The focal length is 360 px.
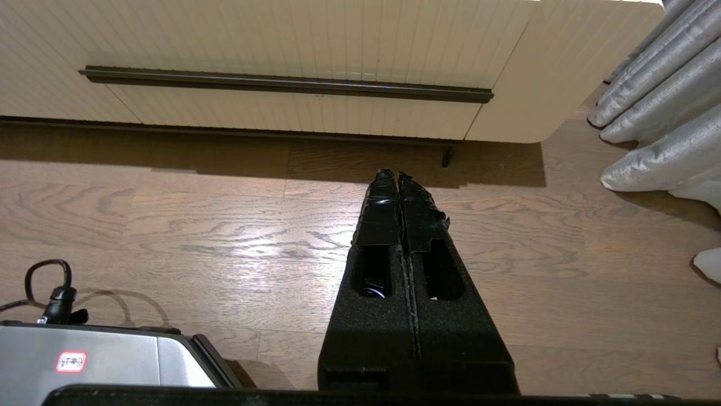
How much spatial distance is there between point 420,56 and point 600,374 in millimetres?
622

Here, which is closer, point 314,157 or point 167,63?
point 167,63

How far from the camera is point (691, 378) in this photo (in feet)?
2.08

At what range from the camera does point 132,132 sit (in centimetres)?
80.7

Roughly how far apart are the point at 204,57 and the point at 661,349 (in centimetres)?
90.5

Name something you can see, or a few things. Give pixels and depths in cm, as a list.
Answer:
- cabinet (281,34): 44.8 cm

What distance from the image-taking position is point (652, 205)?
2.514 ft

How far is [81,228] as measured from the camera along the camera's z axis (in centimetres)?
72.5

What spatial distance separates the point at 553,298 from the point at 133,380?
0.68 meters

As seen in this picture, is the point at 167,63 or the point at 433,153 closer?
the point at 167,63

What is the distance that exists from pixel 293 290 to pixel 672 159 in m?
0.72

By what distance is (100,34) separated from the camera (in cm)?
46.3

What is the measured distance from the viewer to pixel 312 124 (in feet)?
2.09

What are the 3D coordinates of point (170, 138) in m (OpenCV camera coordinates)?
(-0.426, -0.143, 0.801)

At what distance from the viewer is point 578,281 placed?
0.70 meters

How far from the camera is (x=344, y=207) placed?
2.441 ft

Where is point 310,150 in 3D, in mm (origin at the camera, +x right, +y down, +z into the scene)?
(-113, -114, 788)
